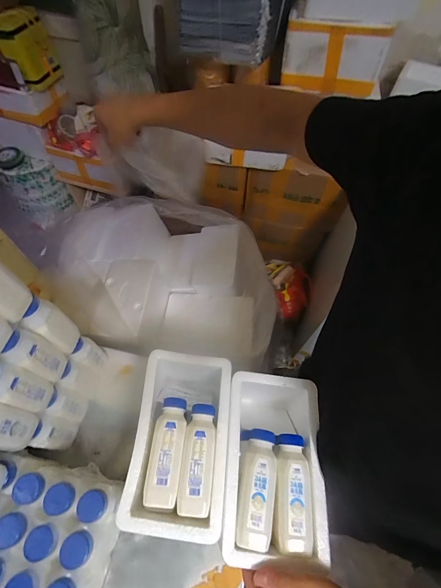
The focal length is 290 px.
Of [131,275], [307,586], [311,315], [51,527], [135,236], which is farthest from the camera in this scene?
[311,315]

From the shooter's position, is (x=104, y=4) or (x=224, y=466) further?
(x=104, y=4)

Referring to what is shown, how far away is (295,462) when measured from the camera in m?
0.445

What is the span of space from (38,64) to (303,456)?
1490 millimetres

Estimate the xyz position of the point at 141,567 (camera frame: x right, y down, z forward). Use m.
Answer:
(-0.135, 0.470, 0.498)

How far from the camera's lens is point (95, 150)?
1231 millimetres

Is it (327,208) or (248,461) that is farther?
(327,208)

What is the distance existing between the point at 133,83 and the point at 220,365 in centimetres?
103.9

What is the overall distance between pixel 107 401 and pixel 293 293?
2.948 feet

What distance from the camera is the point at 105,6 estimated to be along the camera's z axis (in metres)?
0.826

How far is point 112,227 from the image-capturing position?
1.036 m

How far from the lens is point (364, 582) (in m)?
0.980

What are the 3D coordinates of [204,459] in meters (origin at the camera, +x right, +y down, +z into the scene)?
(-0.023, 0.249, 0.437)

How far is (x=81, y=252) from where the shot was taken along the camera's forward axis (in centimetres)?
99.5

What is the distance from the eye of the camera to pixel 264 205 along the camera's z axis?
3.703ft

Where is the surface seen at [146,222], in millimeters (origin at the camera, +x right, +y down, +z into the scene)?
(-270, -262, 1061)

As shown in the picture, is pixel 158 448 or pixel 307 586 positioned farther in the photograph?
pixel 158 448

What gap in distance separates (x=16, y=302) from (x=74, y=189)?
135.3cm

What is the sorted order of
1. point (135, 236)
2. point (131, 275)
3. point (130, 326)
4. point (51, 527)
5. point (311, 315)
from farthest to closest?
point (311, 315) → point (135, 236) → point (131, 275) → point (130, 326) → point (51, 527)

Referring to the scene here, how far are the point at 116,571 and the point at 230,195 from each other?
107.4 cm

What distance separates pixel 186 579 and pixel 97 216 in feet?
3.296

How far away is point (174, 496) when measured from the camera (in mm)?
416

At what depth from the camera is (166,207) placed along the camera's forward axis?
102.7 centimetres
